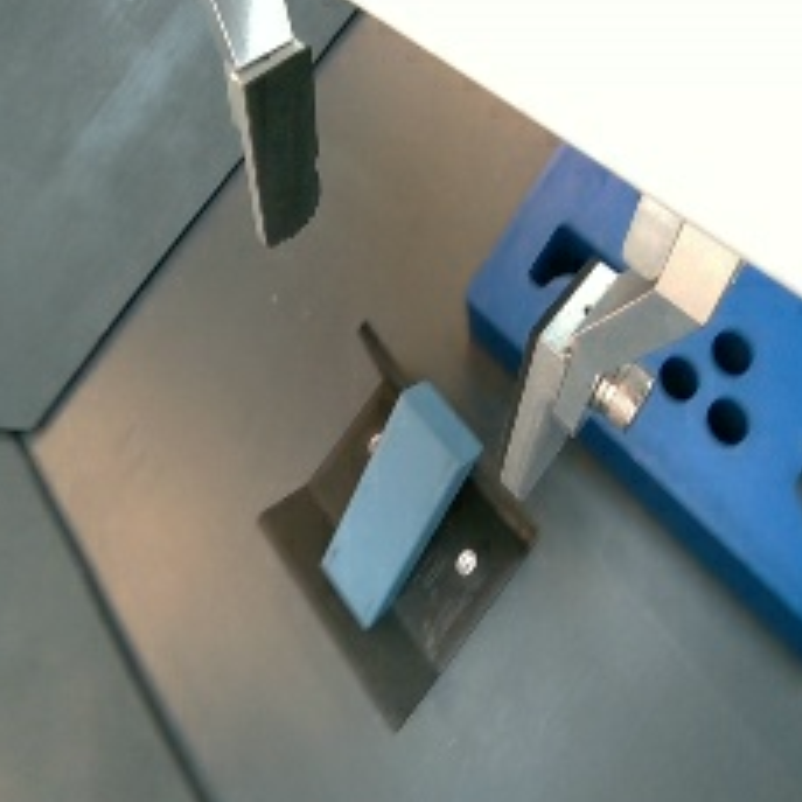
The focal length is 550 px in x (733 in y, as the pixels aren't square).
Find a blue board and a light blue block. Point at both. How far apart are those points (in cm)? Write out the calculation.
Blue board: at (761, 506), depth ≈ 25.2 cm
Light blue block: at (422, 457), depth ≈ 26.2 cm
Difference in the image plane ≈ 15.8 cm
Depth difference = 26.2 - 25.2 = 1.0 cm
Distance = sqrt(difference in the image plane^2 + depth difference^2) = sqrt(15.8^2 + 1.0^2) = 15.8 cm
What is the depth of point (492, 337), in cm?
31.5
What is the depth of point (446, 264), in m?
0.362
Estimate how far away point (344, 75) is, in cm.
40.5
